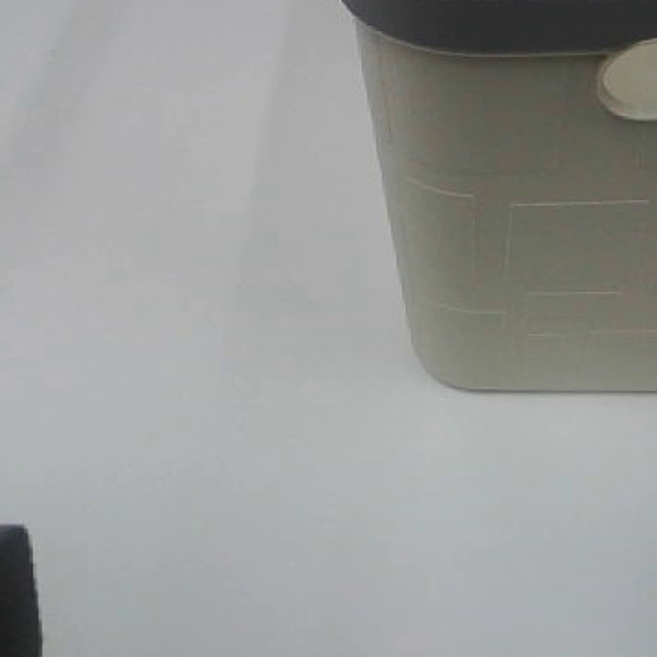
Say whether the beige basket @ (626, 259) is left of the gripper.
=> No.
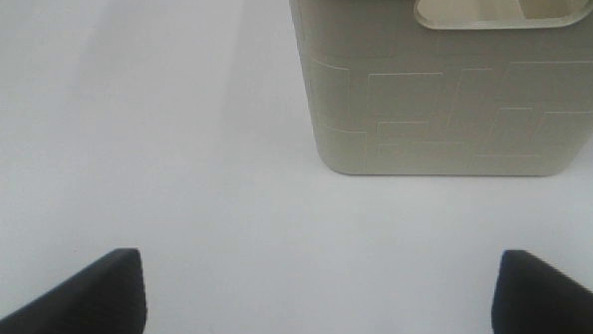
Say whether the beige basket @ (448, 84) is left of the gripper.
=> No.
